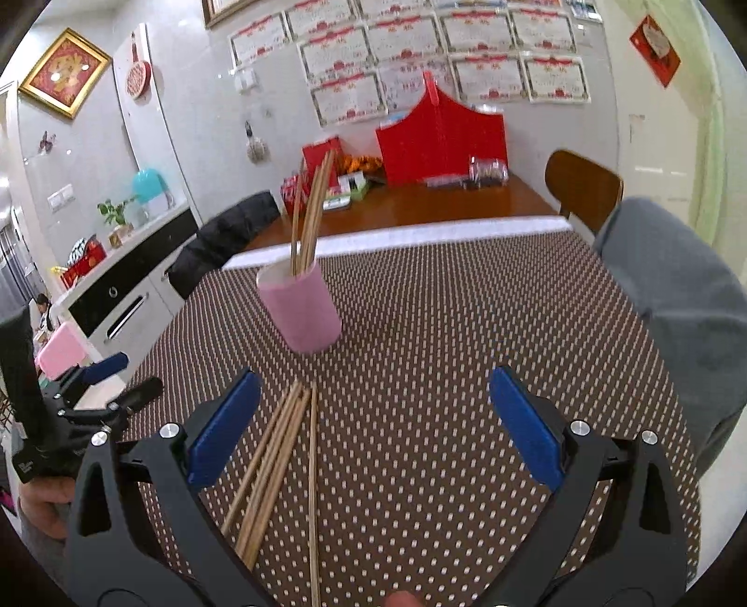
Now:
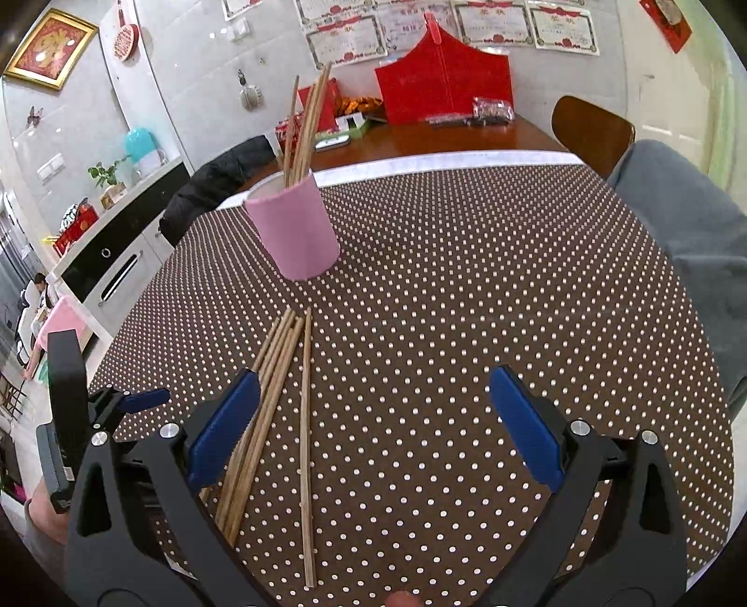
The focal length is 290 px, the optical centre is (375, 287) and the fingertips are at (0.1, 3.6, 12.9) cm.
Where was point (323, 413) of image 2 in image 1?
[328, 472]
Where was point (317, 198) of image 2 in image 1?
[321, 277]
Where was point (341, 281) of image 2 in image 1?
[342, 357]
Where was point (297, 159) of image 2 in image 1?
[303, 247]
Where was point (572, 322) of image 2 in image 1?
[558, 394]
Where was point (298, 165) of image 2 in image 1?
[304, 253]
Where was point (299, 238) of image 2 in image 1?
[305, 320]
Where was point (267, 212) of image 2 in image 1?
[278, 299]
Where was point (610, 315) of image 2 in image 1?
[593, 385]
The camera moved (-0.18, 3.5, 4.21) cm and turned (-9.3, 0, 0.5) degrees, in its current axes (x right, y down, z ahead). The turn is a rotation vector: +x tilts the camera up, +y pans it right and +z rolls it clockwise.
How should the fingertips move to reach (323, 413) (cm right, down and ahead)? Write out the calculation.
Same point in image 1: (328, 472)
Lens distortion: too large to triangulate
Estimated depth: about 20.3 cm
Right of the camera: about -3.9 cm
Down from the camera: about 9.6 cm
Offset = (right, down, depth) - fingertips = (-3.9, 9.6, 20.3) - (0.1, 3.6, 12.9) = (-4.0, 6.0, 7.4) cm
If I closed now, would that point be between the fingertips? no
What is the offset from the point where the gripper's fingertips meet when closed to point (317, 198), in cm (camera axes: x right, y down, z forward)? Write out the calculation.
Same point in image 1: (321, 277)
Lens distortion: too large to triangulate
Estimated depth: about 29.3 cm
Right of the camera: about -6.1 cm
Down from the camera: about -9.5 cm
Offset = (right, down, depth) - fingertips = (-6.1, -9.5, 29.3) - (0.1, 3.6, 12.9) = (-6.2, -13.1, 16.4) cm
If I closed now, would that point be between the fingertips? no
